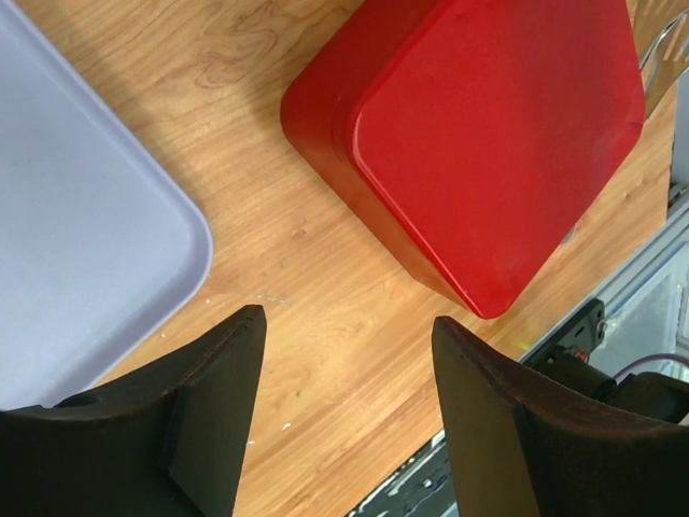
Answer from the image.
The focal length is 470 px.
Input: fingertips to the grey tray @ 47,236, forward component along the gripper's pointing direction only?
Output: Roughly 54 mm.
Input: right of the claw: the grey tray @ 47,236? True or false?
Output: False.
